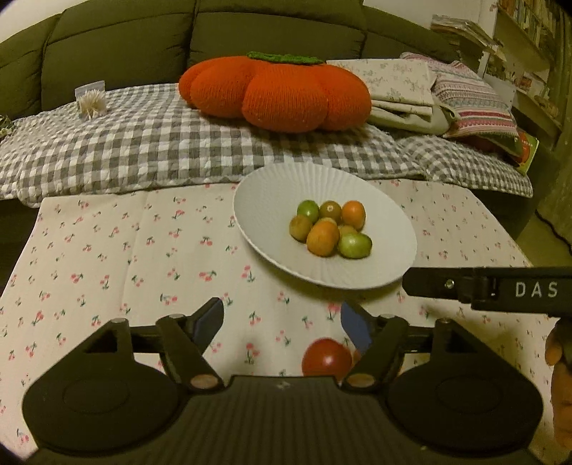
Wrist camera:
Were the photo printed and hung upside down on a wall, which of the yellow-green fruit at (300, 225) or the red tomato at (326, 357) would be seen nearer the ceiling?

the red tomato

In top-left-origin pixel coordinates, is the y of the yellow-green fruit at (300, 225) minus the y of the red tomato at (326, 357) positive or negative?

negative

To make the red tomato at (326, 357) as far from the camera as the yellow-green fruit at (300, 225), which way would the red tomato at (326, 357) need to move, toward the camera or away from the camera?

away from the camera

